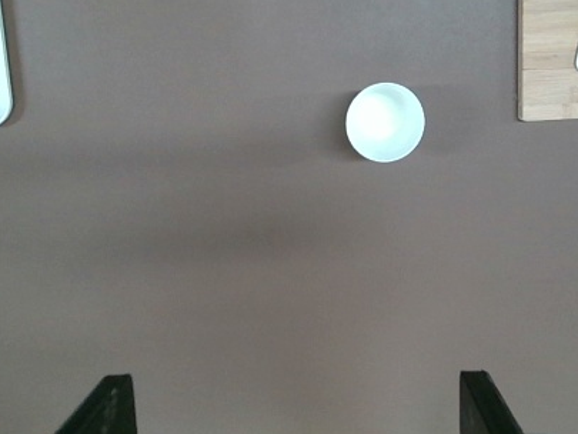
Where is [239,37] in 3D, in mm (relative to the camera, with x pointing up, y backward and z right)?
(195, -596, -54)

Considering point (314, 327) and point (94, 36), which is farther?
point (314, 327)

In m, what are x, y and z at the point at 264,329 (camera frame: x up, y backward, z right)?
(-0.136, -0.688, -0.028)

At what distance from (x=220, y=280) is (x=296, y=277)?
9.1 cm

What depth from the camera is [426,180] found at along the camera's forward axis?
2.023ft

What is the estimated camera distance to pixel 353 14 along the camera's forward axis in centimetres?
57.6

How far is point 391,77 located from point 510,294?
0.29 meters

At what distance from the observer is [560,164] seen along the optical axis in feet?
1.95

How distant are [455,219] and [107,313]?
43.6 cm

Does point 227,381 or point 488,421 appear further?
point 227,381

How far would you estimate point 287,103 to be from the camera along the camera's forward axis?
0.61 meters

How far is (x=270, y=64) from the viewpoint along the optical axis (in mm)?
600

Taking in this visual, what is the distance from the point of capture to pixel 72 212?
2.204 feet

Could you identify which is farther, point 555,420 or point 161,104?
point 555,420

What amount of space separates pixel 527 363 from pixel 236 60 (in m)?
0.50

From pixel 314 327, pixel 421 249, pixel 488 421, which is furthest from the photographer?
pixel 314 327

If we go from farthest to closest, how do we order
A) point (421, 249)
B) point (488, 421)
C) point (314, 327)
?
point (314, 327) > point (421, 249) > point (488, 421)

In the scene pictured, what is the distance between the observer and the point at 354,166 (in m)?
0.62

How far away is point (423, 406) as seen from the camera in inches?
27.36

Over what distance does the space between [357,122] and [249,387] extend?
36.6 centimetres

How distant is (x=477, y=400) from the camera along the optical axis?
130 millimetres

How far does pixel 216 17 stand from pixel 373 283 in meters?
0.35

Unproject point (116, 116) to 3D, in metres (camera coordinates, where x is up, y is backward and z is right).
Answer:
(0.114, -0.634, -0.194)
